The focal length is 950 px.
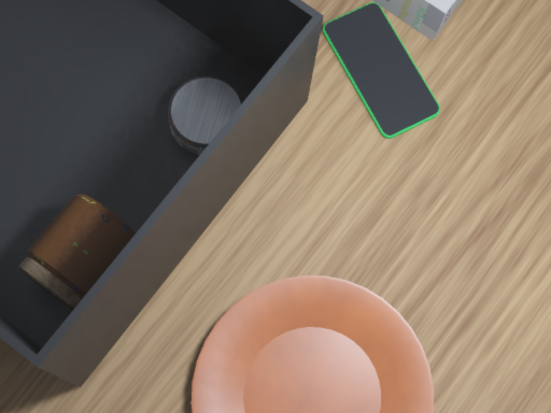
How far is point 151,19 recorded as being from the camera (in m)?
1.105

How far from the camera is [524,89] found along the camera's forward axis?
1103 millimetres

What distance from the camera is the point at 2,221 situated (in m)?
1.038

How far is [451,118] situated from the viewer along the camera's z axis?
109.1cm

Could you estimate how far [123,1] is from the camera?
1110 mm

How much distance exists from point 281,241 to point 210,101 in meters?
0.172

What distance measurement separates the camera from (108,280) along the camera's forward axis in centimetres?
80.7

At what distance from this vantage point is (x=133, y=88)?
1.083 m

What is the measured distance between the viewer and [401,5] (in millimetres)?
1090

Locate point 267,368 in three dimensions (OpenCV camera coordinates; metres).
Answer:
(-0.008, 0.170, 1.007)

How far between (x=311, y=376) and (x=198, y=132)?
0.288 m

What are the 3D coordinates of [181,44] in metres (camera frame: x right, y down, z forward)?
(-0.109, -0.188, 1.099)

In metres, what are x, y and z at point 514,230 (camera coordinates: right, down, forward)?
(0.268, 0.027, 1.059)

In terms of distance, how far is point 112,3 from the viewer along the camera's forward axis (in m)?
1.109
